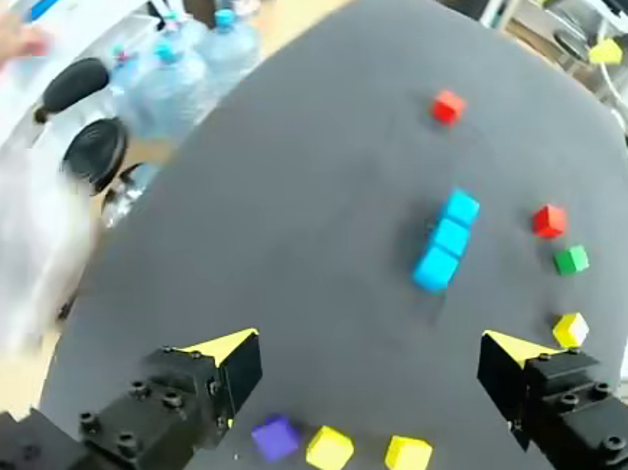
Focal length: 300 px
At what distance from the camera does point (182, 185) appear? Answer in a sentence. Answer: The estimated depth of point (182, 185) from the camera is 0.32 m.
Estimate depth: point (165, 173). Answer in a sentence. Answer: Point (165, 173) appears at a camera distance of 0.33 m.
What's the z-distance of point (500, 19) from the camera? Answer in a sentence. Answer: The depth of point (500, 19) is 1.61 m.
